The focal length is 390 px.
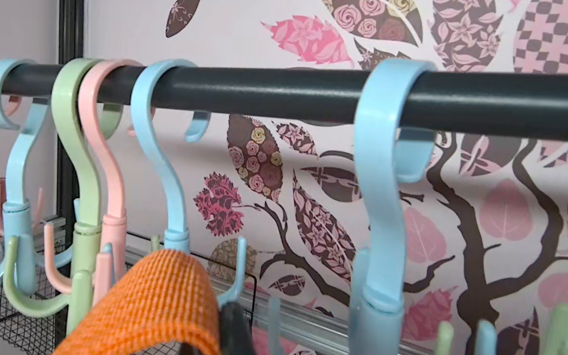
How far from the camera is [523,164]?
1.391ft

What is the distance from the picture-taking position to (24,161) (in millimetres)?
211

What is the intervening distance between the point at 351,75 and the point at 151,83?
3.25 inches

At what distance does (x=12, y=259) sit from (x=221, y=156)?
1.208 feet

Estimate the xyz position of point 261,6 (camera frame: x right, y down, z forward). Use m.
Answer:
(-0.029, -0.208, 0.479)

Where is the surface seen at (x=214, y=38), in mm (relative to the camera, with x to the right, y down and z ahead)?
(-99, -182, 513)

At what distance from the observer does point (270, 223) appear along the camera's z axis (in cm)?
54.3

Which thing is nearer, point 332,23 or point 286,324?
point 332,23

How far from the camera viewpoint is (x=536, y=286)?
446 mm

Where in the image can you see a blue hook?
[169, 161]

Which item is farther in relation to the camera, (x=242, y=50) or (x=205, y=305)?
(x=242, y=50)

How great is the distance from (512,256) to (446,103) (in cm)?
37.4

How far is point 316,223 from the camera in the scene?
0.519 m

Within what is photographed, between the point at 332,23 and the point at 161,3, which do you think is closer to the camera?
the point at 332,23

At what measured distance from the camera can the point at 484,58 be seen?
413 mm

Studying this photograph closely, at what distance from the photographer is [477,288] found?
0.467 m

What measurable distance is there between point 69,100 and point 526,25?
1.360 feet

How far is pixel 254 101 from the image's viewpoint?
15.0cm
